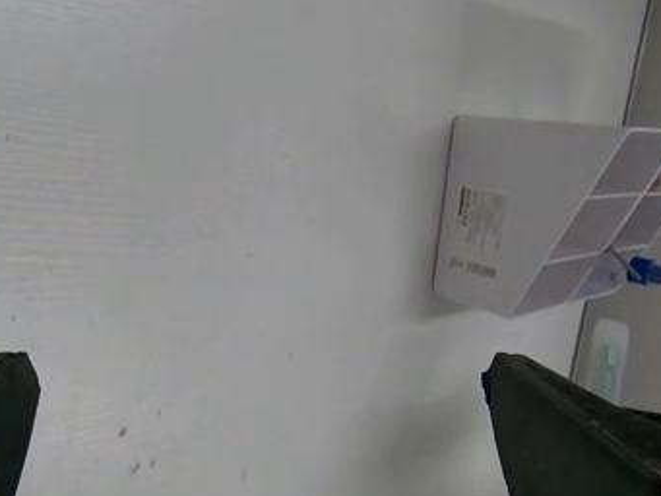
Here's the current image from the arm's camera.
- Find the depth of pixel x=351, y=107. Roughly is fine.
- 498 mm
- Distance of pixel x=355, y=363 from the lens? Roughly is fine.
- 556 mm
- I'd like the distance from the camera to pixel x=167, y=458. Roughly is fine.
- 441 mm
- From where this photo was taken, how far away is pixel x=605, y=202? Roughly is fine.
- 571 mm
